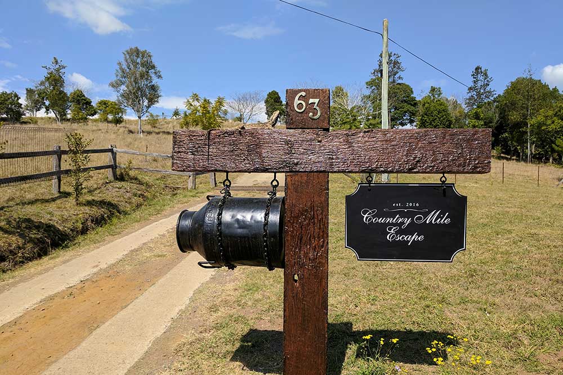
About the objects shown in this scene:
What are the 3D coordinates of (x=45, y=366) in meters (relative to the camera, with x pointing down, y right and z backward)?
(1.64, -2.16, -3.42)

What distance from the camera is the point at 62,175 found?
9289 mm

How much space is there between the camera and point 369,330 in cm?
379

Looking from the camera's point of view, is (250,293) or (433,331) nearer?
(433,331)

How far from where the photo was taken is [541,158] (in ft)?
134

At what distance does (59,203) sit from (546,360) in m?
9.07

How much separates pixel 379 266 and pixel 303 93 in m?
4.45

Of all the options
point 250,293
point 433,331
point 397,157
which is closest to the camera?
point 397,157

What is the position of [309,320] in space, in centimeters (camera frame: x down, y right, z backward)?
(77, 16, -216)

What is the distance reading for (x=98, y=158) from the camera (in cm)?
1429

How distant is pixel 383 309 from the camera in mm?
4285

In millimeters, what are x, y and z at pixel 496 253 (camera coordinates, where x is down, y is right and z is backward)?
(1128, 3678, -6387)

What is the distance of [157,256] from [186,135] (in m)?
5.10

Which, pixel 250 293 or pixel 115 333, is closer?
pixel 115 333

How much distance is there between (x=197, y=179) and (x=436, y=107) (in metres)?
39.4

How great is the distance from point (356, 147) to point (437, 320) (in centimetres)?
282

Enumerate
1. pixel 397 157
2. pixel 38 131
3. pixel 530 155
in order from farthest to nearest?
pixel 530 155 → pixel 38 131 → pixel 397 157

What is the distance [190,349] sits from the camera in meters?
3.52

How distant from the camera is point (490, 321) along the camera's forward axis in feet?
12.9

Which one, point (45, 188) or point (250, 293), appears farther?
point (45, 188)

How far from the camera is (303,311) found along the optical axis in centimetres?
217

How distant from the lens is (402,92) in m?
55.7

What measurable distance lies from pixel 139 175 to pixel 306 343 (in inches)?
492
